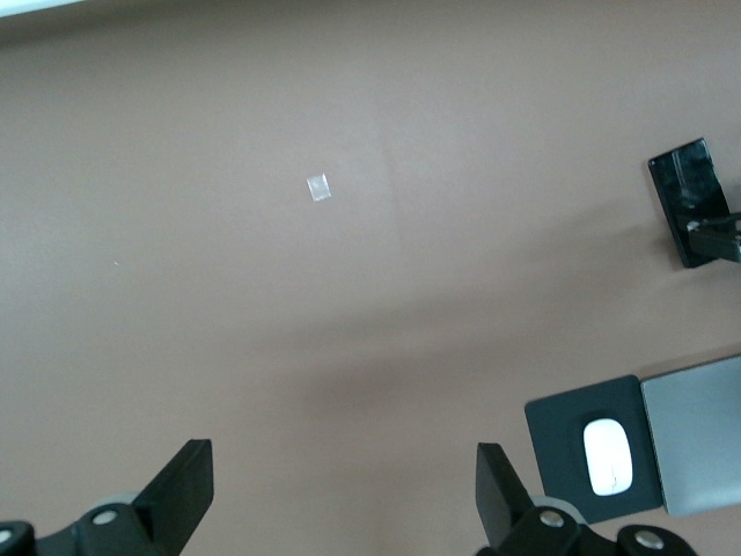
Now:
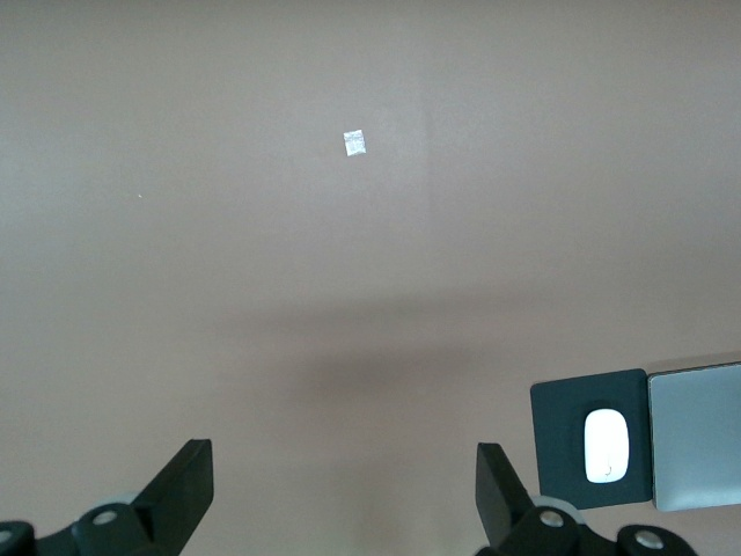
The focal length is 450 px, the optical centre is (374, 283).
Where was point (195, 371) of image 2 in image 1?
[189, 428]
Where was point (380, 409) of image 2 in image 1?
[377, 445]
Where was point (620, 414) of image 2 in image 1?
[617, 422]
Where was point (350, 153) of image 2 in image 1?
[315, 198]
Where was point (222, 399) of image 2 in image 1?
[220, 452]
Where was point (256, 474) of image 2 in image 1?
[262, 524]
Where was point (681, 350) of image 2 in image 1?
[669, 351]
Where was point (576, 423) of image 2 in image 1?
[574, 436]
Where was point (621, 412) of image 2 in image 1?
[618, 421]
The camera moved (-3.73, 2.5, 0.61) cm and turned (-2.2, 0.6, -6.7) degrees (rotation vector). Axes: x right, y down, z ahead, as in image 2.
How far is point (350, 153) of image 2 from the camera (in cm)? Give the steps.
In image 1: (315, 198)
Lens distortion: small
With the camera's turn undone = (315, 198) rotated by (2.2, -0.6, 6.7) degrees = (321, 173)
Parallax in x = 321 - 350 = -29 px
Pixels from centre = 321 - 374 = -53 px
Depth = (focal length × move right - pixels from centre × move ahead) / parallax = (450 × (-3.73) - (-53) × 0.61) / (-29) = (-1678.5 - (-32.33)) / (-29) = -1646.17 / (-29) = 56.8 cm
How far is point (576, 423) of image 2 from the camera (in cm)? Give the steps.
In image 1: (574, 436)
Lens distortion: small
With the camera's turn undone = (574, 436) rotated by (2.2, -0.6, 6.7) degrees = (548, 438)
Parallax in x = 548 - 576 = -28 px
Pixels from centre = 548 - 374 = 174 px
Depth = (focal length × move right - pixels from centre × move ahead) / parallax = (450 × (-3.73) - 174 × 0.61) / (-28) = (-1678.5 - 106.14) / (-28) = -1784.64 / (-28) = 63.7 cm
